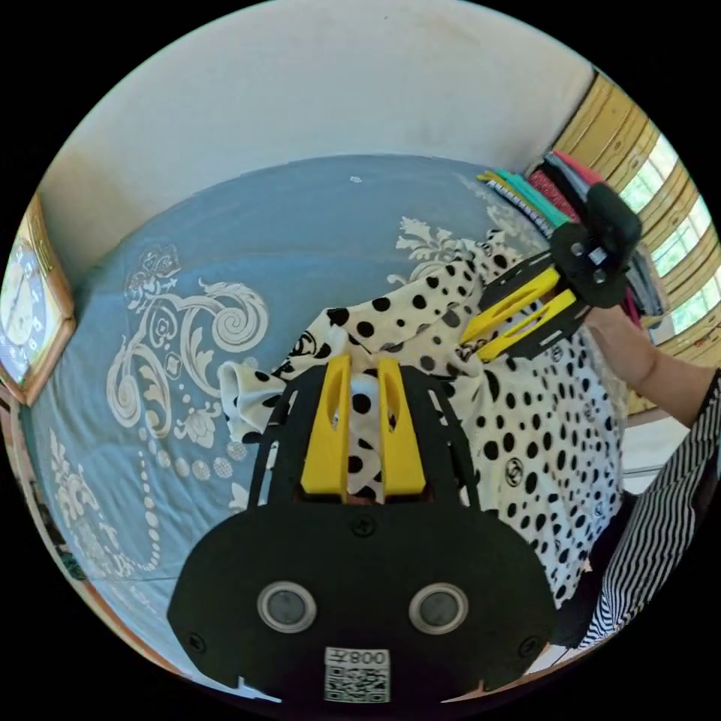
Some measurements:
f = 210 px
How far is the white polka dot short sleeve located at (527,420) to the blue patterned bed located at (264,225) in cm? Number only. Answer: 54.2
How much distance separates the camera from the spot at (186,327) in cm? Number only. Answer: 22.3
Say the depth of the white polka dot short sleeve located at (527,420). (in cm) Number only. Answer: 26.9
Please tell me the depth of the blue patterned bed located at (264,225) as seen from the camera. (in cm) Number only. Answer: 28.9
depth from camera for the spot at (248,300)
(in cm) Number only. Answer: 25.0
